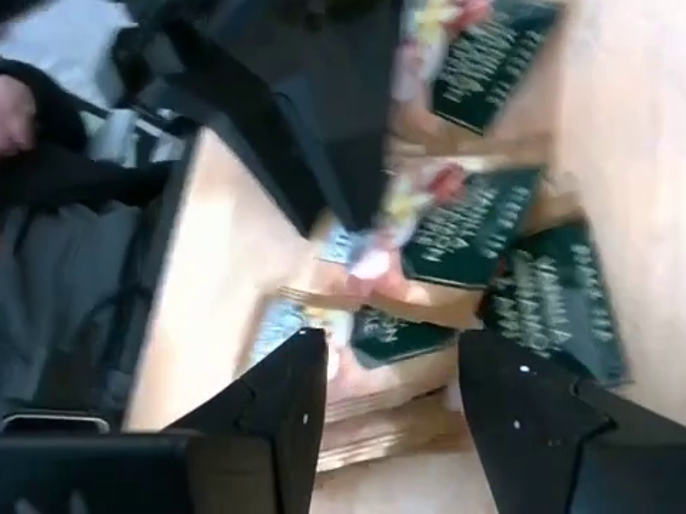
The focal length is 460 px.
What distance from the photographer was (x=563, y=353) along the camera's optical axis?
0.105 metres

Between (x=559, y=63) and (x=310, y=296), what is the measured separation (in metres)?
0.099

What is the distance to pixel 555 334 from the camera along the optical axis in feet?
0.353

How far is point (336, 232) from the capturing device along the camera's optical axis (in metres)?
0.156

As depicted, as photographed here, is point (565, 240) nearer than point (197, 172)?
Yes

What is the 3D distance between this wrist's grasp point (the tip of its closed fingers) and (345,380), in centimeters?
2.6

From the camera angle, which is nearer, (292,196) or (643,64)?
(643,64)

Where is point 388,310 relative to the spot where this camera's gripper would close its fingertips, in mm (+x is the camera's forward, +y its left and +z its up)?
(17, 0, 5)

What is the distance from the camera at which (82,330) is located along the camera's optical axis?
22.2 cm

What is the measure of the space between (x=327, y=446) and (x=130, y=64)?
138 mm

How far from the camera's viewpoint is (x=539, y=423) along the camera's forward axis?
2.76 inches

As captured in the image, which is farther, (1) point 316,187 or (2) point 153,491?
(1) point 316,187

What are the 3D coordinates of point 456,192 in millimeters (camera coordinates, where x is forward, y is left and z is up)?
(130, -32, 18)

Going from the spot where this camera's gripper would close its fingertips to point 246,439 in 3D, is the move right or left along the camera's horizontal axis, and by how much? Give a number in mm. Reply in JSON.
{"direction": "left", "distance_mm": 23}

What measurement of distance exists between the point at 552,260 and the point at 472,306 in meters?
0.023

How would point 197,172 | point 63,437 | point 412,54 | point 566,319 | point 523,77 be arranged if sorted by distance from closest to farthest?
point 63,437 → point 566,319 → point 523,77 → point 412,54 → point 197,172

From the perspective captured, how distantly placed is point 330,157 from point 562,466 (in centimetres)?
9.5

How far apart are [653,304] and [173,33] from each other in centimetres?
15.5

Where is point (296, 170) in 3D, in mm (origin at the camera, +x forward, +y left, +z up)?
(163, 16, 30)

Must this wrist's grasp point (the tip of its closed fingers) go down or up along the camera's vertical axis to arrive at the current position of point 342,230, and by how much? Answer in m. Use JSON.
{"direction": "up", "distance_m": 0.028}

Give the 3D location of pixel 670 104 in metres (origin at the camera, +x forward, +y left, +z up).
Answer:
(0.109, -0.078, 0.036)

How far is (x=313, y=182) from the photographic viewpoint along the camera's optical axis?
165 mm

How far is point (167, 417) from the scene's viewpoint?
0.648 ft

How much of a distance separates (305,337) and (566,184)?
0.078 metres

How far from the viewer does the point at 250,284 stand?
0.617 ft

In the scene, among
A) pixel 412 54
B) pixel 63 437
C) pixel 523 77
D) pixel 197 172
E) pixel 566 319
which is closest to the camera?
pixel 63 437

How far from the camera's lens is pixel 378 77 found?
0.133 meters
